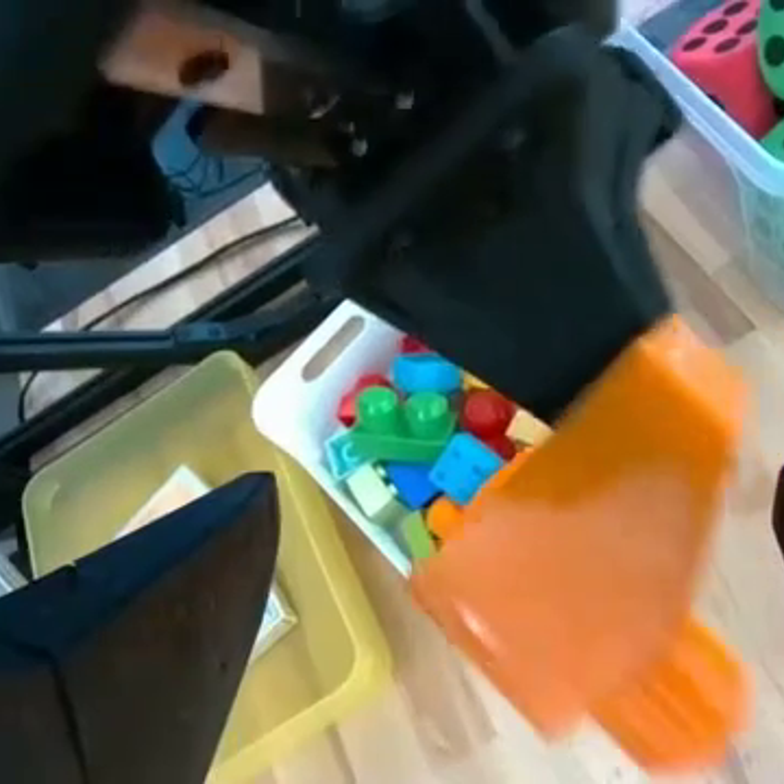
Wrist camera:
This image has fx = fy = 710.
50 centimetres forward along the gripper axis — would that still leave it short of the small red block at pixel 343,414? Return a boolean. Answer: false
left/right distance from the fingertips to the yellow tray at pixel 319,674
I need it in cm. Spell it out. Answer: left eleven centimetres
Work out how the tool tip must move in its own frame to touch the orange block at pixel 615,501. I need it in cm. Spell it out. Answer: right one centimetre, up zero centimetres and back zero centimetres
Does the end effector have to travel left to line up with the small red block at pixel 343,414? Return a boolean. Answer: true
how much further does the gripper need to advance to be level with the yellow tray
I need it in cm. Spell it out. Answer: twenty-five centimetres
